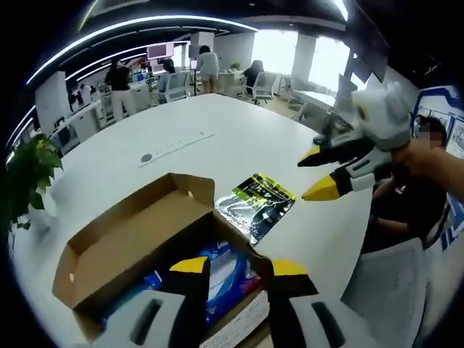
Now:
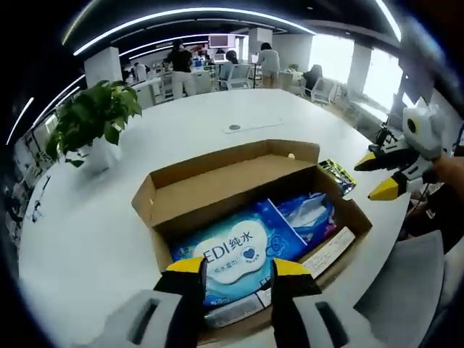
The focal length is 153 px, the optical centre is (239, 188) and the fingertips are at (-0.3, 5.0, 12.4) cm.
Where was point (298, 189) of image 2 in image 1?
[205, 238]
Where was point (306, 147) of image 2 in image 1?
[201, 184]
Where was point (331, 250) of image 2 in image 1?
[239, 327]
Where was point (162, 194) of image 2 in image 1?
[82, 263]
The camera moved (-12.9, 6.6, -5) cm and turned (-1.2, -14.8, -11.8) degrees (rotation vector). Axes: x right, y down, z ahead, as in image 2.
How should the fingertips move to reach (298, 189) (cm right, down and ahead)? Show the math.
Same point in image 1: (205, 238)
Lens distortion: too large to triangulate
Estimated depth ≈ 26.6 cm
Right of the camera ≈ 10.8 cm
Down from the camera ≈ 0.1 cm
From the fingertips = (right, down, depth) - fingertips = (10.8, 0.1, 26.6) - (-0.3, 5.0, 12.4) = (11.1, -4.9, 14.2) cm
Would closing now pinch that exact spot? no
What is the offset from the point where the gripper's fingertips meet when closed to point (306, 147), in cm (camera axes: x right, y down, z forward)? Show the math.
Same point in image 1: (201, 184)
Lens distortion: too large to triangulate
Estimated depth ≈ 27.7 cm
Right of the camera ≈ 13.4 cm
Down from the camera ≈ -8.3 cm
From the fingertips = (right, down, depth) - fingertips = (13.4, -8.3, 27.7) - (-0.3, 5.0, 12.4) = (13.7, -13.3, 15.3) cm
Would closing now pinch that exact spot? no
